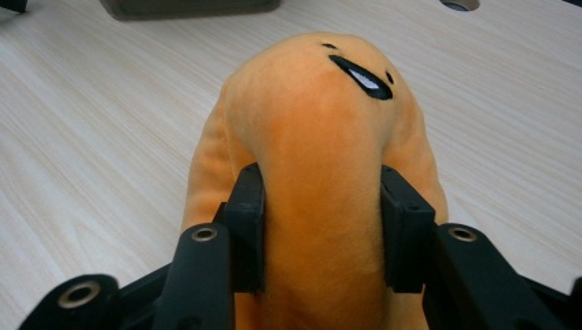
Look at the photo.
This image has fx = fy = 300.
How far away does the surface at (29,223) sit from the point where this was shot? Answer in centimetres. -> 20.8 cm
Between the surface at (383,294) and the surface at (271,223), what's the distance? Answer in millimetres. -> 36 mm
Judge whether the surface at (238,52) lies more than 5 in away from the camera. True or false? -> True
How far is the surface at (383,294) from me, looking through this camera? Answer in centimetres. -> 8.0 cm
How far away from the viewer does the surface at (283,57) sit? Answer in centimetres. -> 8.3 cm
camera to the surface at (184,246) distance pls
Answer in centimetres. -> 6.4 cm
